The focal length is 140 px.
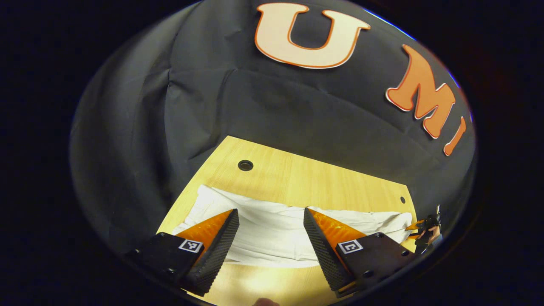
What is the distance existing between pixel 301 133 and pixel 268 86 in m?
0.23

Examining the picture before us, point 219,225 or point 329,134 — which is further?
point 329,134

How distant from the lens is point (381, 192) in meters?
0.54

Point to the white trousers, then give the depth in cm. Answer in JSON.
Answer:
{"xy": [276, 229], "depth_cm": 33.9}

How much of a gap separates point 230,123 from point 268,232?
0.48 metres

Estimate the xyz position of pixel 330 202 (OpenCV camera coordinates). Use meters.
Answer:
(0.223, 0.196, 0.455)

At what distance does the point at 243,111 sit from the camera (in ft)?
1.61

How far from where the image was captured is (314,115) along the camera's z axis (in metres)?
0.43

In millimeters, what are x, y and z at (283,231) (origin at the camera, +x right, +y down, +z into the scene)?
(34, 245, 337)

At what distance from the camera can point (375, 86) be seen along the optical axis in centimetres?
25.5

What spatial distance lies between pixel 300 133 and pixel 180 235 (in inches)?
20.12

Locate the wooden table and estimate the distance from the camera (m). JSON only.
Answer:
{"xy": [306, 178], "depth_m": 0.536}

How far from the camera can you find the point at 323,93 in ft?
1.14

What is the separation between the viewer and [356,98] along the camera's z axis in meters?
0.32

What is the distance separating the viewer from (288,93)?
389 millimetres

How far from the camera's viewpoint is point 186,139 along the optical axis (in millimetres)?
482

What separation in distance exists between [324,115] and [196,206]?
521 millimetres

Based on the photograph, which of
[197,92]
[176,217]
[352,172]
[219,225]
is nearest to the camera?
[219,225]

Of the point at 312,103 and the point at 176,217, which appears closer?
the point at 176,217
